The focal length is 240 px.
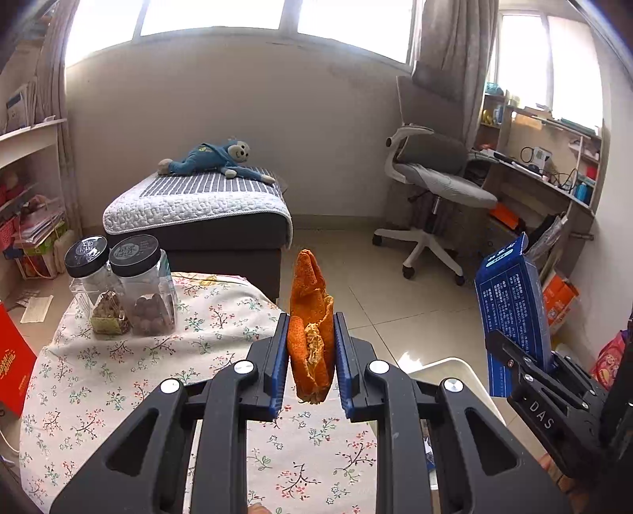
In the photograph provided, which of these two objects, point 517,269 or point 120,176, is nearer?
point 517,269

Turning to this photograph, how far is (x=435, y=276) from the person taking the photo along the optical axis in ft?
3.781

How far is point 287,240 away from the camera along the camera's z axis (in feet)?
2.249

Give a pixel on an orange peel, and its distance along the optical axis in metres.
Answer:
(311, 332), 0.099 metres

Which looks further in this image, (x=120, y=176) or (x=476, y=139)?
(x=476, y=139)

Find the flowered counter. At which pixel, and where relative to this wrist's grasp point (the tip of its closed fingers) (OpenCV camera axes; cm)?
(119, 380), offset (-30.6, 15.4, 13.2)

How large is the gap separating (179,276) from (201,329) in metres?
0.156

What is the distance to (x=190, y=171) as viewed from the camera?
2.524ft

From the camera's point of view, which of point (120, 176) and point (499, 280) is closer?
point (499, 280)

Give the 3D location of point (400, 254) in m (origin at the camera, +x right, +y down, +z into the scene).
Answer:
(0.496, -0.043, 1.294)

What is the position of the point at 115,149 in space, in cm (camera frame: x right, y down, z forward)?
(-97.3, -55.9, 81.8)

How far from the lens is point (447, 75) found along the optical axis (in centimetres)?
95.7

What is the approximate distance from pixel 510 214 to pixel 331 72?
131.3 cm

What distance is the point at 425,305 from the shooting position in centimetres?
94.6

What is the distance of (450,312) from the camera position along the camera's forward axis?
3.027ft

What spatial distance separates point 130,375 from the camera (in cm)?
27.8

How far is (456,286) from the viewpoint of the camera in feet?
3.628

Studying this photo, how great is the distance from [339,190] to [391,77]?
29.92 inches

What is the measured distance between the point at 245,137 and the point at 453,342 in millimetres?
1274
